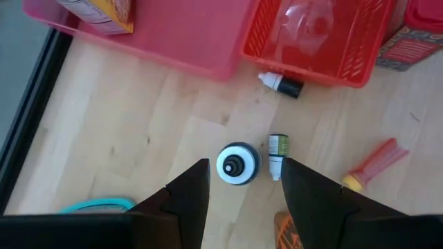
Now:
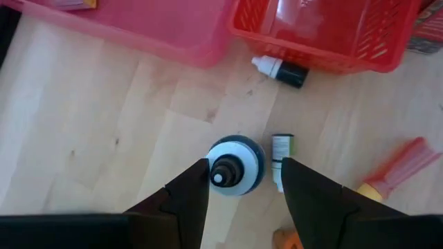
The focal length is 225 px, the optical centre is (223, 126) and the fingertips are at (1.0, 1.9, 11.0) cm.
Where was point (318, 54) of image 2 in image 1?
[307, 75]
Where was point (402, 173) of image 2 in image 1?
[378, 166]
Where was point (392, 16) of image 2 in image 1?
[363, 49]
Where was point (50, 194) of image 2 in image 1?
[94, 182]
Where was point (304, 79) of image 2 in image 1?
[300, 91]
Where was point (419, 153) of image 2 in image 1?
[392, 150]
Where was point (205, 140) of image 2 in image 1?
[220, 139]
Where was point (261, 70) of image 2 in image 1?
[265, 84]
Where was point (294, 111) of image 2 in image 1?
[292, 116]
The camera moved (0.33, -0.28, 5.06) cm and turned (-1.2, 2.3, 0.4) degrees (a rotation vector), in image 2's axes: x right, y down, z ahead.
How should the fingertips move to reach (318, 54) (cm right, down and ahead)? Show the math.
Same point in image 1: (307, 75)
Lens distortion: small
With the camera's turn undone = (307, 75) rotated by (1.2, -2.3, -0.4) degrees = (297, 70)
Parallax in x = 297 - 318 = -21 px
Pixels from centre = 297 - 223 = 74 px
Depth = (focal length · move right - pixels from centre · move ahead) / parallax = (225 · 0.33 - 74 · 5.06) / (-21) = (74.25 - 374.44) / (-21) = -300.19 / (-21) = 14.3 cm
Right of the camera = (x - centre x) · depth / focal length = (318 - 223) · 14.3 / 225 = 6.0 cm
Down from the camera = (y - centre y) · depth / focal length = (54 - 126) · 14.3 / 225 = -4.6 cm
From the fingertips = (right, down, depth) - fingertips = (6.0, -4.6, 14.3) - (1.0, 1.9, 11.0) = (5.0, -6.5, 3.3) cm
Between the fingers? no
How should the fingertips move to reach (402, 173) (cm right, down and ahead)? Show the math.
Same point in image 1: (378, 166)
Lens distortion: small
With the camera's turn undone = (378, 166) rotated by (1.2, -2.3, -0.4) degrees = (365, 159)
Parallax in x = 365 - 402 = -37 px
Pixels from centre = 365 - 223 = 142 px
Depth = (focal length · move right - pixels from centre · move ahead) / parallax = (225 · 0.33 - 142 · 5.06) / (-37) = (74.25 - 718.52) / (-37) = -644.27 / (-37) = 17.4 cm
Right of the camera ≈ 14.1 cm
Down from the camera ≈ 3.7 cm
From the fingertips = (right, down, depth) - fingertips = (14.1, 3.7, 17.4) - (1.0, 1.9, 11.0) = (13.1, 1.8, 6.4) cm
Between the fingers? no
